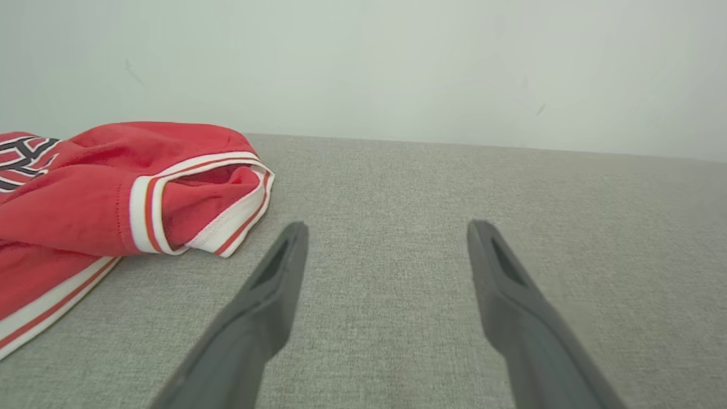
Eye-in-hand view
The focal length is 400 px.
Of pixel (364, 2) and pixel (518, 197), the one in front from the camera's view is pixel (518, 197).
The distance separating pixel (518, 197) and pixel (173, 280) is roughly 26.2 cm.
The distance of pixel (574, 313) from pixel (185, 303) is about 22.2 cm.
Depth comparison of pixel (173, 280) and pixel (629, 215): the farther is pixel (629, 215).
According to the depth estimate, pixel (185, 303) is 22.2 cm from the camera.
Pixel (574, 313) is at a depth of 21.9 cm.
